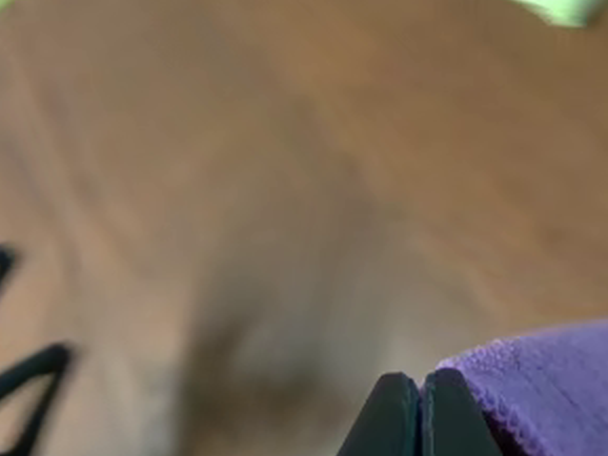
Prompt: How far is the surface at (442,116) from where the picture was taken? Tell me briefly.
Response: Depth: 515 mm.

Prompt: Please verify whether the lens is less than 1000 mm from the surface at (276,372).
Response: yes

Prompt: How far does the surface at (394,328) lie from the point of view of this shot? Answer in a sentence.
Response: Its depth is about 471 mm.

